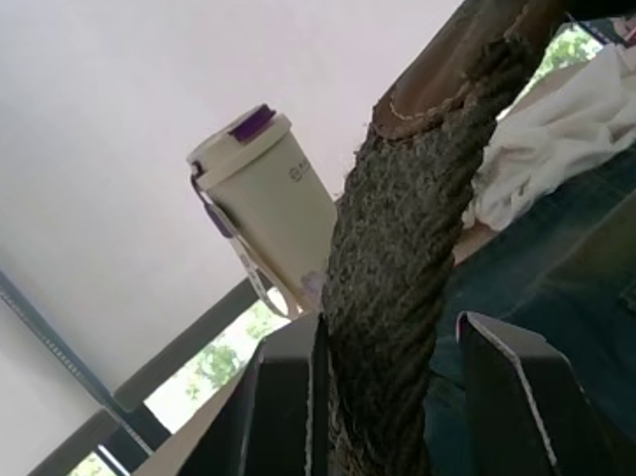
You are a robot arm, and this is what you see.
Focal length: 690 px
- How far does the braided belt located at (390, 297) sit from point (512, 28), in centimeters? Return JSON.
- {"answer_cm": 4.4}
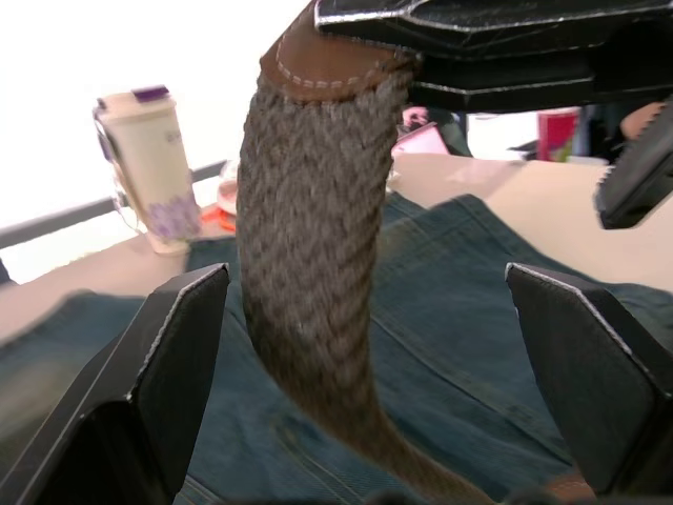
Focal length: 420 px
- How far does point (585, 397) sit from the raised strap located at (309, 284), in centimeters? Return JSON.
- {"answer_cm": 5.5}
